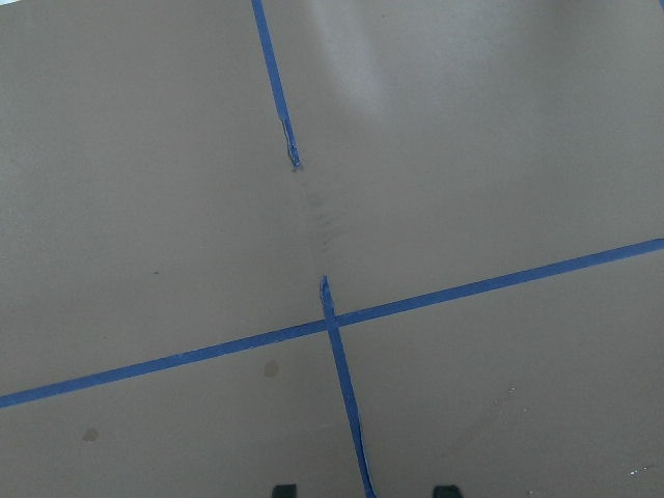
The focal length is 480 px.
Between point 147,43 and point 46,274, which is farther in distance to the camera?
point 147,43

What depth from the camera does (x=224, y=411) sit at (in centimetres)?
41.1

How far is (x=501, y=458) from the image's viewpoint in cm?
39.7

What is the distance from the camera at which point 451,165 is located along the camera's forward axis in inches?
17.76

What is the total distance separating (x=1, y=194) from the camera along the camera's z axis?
1.506ft

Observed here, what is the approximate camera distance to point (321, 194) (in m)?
0.45

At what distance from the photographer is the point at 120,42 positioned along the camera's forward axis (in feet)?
1.61

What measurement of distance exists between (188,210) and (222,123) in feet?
0.30

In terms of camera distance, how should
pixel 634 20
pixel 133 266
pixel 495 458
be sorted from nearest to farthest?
pixel 495 458 → pixel 133 266 → pixel 634 20

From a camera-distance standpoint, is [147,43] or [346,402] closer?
[346,402]

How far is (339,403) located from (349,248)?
13.5 cm

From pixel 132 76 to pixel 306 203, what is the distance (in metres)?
0.22

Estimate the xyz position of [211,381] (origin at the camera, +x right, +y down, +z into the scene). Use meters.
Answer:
(-0.105, 0.112, 0.417)

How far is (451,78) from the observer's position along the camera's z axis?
1.541 feet

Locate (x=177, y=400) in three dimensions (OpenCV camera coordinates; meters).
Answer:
(-0.133, 0.128, 0.414)

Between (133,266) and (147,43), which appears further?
(147,43)

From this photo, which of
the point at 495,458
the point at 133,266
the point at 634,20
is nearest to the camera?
the point at 495,458

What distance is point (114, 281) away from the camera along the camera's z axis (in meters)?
0.44

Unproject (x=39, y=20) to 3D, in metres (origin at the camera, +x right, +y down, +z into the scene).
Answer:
(-0.304, -0.241, 0.498)

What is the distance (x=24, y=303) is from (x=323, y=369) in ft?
0.91

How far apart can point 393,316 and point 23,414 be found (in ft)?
1.09

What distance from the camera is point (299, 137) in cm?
46.2

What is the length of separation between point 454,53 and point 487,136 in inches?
3.63
